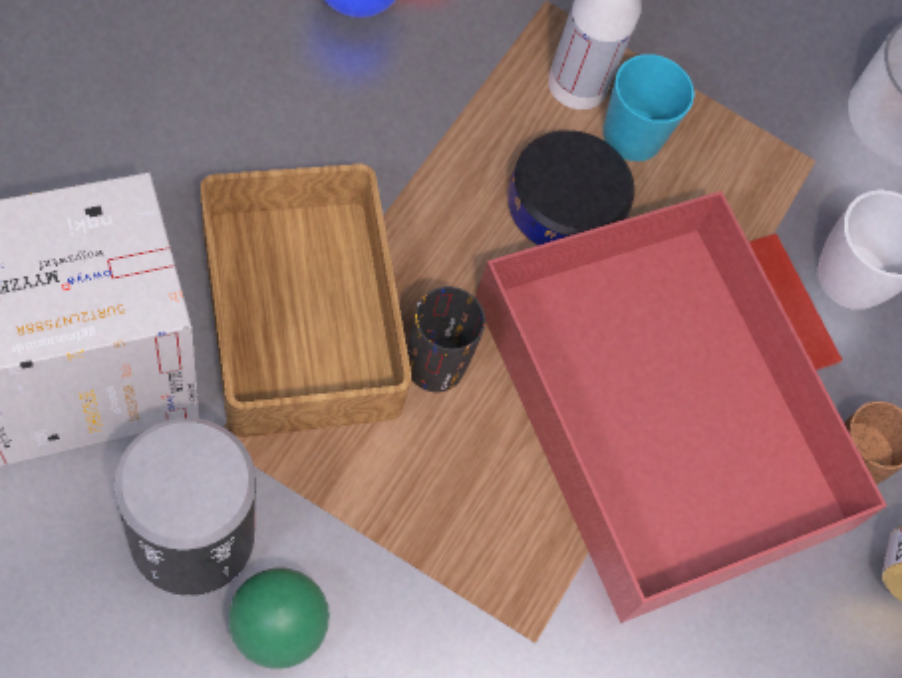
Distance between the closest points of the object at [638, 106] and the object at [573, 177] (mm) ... 15 mm
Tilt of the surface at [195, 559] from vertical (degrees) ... 0 degrees
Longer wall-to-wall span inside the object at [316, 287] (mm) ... 154 mm
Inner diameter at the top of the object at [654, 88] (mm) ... 53 mm
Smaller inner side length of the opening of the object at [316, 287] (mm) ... 104 mm
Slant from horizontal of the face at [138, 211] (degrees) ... 0 degrees
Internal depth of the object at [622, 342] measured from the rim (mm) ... 51 mm
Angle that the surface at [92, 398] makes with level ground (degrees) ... 90 degrees
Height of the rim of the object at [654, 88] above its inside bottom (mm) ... 56 mm
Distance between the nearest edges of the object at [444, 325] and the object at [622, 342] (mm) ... 23 mm
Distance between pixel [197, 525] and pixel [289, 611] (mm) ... 80 mm
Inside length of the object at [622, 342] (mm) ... 235 mm
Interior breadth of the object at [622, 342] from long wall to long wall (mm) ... 171 mm
